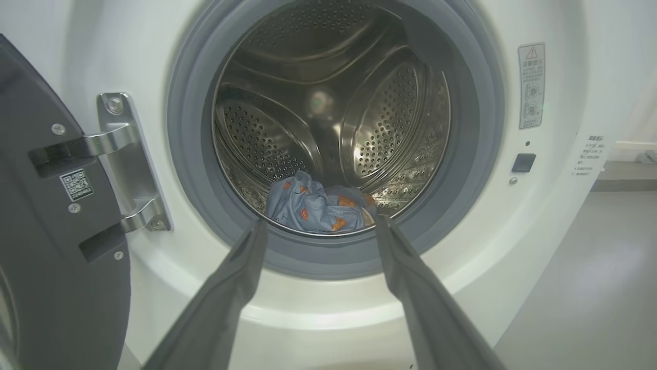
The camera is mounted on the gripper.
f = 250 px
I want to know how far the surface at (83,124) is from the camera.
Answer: It's about 8.0 in away.
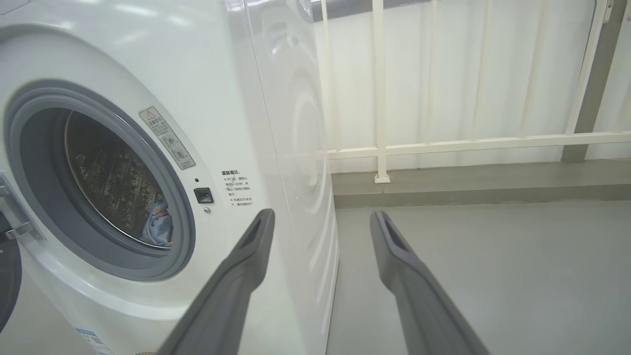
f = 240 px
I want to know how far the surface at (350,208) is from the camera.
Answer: It's about 41.2 in away.
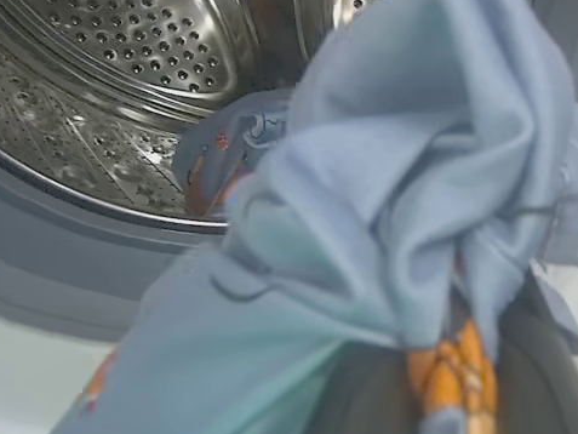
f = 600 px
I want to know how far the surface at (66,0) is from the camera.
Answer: It's about 21.6 in away.
